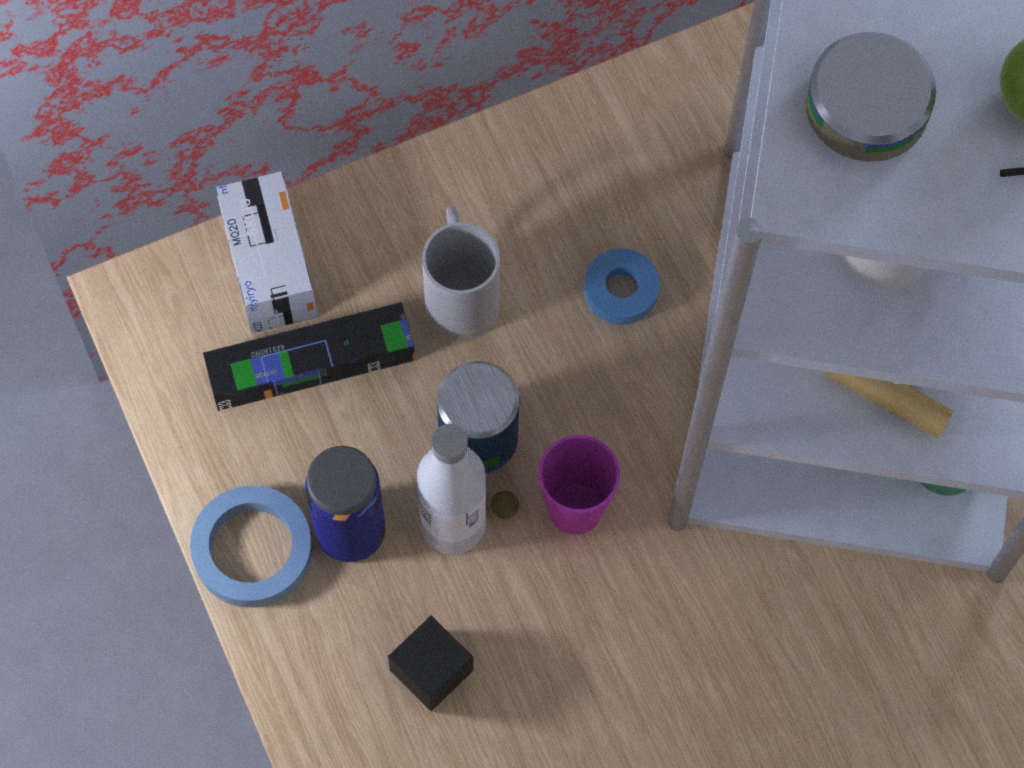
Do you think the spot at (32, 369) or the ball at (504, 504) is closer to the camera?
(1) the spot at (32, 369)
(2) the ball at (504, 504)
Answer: 2
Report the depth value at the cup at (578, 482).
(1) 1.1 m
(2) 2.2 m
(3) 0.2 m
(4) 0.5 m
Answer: 2
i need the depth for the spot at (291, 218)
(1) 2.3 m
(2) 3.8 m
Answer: 1
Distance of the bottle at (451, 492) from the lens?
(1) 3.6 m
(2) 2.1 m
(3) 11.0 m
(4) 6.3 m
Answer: 2
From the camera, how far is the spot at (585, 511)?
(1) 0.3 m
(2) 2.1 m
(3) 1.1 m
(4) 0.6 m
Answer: 2
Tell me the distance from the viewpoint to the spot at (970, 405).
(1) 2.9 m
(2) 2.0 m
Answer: 2
